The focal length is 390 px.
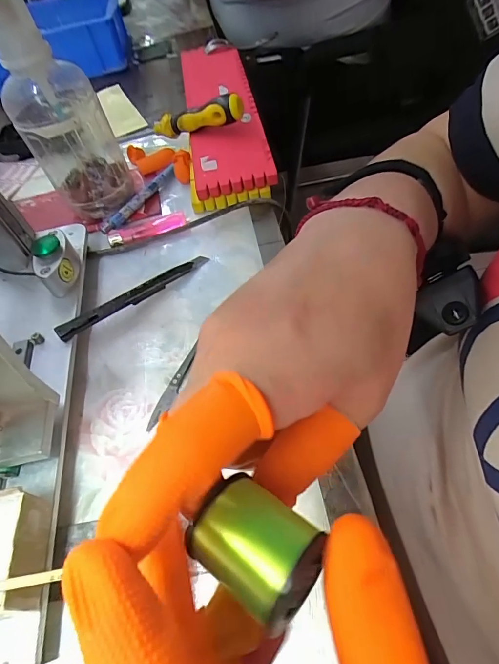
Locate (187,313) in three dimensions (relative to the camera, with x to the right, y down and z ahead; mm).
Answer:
(-52, -16, 326)

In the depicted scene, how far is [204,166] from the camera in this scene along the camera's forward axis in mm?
406

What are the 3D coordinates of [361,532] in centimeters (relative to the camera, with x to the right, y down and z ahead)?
(2.8, 5.1, 9.9)

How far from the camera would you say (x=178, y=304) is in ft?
1.090

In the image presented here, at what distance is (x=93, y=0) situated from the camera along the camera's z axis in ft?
2.338

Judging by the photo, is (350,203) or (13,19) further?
(13,19)

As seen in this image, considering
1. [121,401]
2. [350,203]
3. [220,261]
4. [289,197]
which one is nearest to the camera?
[350,203]

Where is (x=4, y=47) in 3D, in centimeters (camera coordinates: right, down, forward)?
(-18.9, -22.0, 30.2)

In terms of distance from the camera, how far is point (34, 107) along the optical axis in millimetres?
329

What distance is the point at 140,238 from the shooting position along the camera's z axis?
385 mm

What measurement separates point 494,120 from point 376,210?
4.96 inches

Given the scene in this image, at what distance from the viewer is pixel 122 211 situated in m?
0.399

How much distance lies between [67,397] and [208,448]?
8.69 inches

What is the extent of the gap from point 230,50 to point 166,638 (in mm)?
657

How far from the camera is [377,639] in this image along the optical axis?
0.088m

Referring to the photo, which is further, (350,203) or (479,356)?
(479,356)

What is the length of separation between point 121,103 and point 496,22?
0.586 meters

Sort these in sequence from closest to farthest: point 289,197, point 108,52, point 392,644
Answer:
point 392,644 → point 108,52 → point 289,197

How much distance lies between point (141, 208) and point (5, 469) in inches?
10.94

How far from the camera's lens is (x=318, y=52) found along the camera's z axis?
0.655m

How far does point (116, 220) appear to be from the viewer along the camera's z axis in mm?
395

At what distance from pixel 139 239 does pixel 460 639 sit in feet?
1.249
